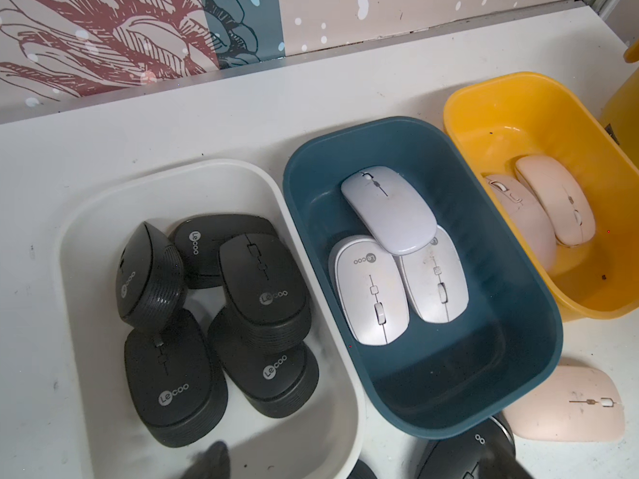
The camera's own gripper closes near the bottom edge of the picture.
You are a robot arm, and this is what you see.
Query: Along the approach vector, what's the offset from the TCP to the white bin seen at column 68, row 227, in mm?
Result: About 157 millimeters.
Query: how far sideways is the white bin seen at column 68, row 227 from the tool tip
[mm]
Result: Left: 203 millimeters.
